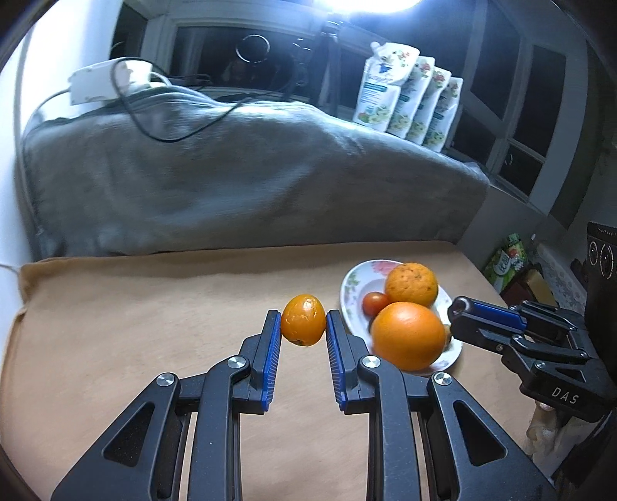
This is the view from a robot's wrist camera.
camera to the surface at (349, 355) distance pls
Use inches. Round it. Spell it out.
Three inches
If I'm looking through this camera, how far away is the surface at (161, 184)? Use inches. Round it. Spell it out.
Eight inches
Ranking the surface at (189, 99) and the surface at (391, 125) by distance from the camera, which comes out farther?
The surface at (391, 125)
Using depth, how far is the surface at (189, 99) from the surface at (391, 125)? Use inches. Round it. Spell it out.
Eighteen inches
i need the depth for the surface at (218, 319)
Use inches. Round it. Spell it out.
Nine inches
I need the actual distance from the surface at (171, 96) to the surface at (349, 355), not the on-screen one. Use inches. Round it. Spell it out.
Ten inches
